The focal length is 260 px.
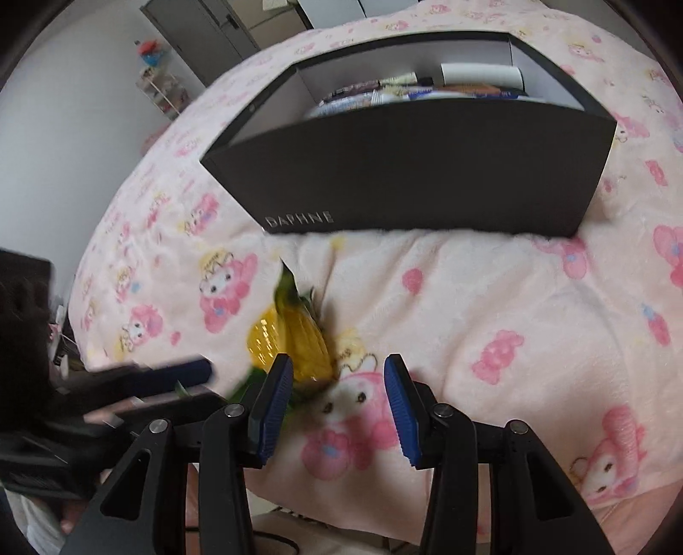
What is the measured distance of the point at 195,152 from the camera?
47.6 cm

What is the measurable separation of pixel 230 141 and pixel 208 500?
0.847ft

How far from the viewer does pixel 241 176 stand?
18.9 centimetres

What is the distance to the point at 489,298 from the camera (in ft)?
0.457

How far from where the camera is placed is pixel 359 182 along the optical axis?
172 mm

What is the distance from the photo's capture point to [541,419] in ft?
0.291

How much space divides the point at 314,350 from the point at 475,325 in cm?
9.5

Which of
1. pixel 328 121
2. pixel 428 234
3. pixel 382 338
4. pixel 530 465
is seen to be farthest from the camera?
pixel 428 234

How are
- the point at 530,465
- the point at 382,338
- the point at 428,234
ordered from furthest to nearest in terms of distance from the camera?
the point at 428,234, the point at 382,338, the point at 530,465

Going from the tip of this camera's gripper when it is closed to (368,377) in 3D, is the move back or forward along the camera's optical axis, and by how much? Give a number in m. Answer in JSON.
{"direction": "forward", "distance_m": 0.020}

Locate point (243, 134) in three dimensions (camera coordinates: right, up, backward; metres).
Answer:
(-0.094, 0.157, -0.216)

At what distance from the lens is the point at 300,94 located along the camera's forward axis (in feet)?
0.937

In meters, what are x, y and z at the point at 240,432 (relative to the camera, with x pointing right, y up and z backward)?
(-0.030, -0.044, -0.070)

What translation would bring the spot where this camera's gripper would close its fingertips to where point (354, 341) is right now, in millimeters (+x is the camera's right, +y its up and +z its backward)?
(9, 5, -37)

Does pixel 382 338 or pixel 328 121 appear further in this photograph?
pixel 382 338

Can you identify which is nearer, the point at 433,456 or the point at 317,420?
the point at 433,456

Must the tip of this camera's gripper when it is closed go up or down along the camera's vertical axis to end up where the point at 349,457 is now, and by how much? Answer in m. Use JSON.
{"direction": "down", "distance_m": 0.058}

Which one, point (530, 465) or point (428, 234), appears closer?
point (530, 465)

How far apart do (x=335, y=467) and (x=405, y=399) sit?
0.277ft

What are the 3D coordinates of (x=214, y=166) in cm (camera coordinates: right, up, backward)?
(-10.2, 10.3, -18.2)

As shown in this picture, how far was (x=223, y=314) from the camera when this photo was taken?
234mm

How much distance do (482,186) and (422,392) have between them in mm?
132

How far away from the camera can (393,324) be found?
0.162m

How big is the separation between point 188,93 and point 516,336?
3.112 meters

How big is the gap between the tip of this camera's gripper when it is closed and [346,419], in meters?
0.040

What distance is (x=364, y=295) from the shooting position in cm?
18.2

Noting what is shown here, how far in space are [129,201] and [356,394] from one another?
823 millimetres
